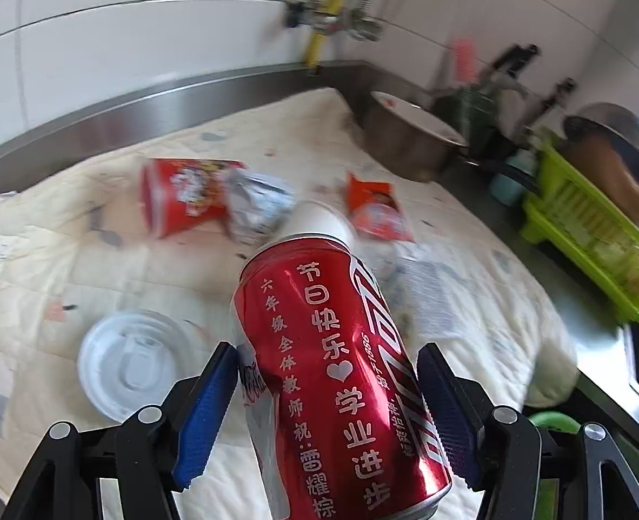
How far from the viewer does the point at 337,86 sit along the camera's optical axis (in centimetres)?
59.7

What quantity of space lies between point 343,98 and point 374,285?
62.3 centimetres

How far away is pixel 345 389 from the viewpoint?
90mm

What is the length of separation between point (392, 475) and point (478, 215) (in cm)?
56.7

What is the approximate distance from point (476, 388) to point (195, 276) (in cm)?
27.4

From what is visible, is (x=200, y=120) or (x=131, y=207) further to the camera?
(x=200, y=120)

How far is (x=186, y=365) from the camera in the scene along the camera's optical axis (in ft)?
0.797

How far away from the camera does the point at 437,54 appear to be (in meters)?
0.548

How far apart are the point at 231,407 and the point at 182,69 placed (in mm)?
373

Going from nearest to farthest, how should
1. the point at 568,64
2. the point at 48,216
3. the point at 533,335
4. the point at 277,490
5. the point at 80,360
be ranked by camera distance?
the point at 277,490 → the point at 80,360 → the point at 48,216 → the point at 533,335 → the point at 568,64

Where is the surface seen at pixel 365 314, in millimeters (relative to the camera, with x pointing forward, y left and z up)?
(109, -15, -18)

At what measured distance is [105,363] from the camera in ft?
0.716

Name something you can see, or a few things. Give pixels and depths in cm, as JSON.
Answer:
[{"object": "red cup", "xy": [178, 195], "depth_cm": 27.7}, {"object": "red cola can", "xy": [338, 394], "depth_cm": 9.0}, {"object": "red packet", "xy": [375, 211], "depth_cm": 39.9}, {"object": "quilted cloth", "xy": [54, 259], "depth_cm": 25.7}, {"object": "white lid", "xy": [135, 362], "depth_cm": 23.0}, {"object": "steel pot", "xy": [406, 135], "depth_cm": 48.8}]

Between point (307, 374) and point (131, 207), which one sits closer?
point (307, 374)

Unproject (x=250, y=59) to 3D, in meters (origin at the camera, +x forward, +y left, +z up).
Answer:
(0.411, 0.102, 0.288)

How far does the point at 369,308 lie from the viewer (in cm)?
11.2

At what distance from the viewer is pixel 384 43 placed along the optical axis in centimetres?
59.1

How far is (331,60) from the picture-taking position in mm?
557
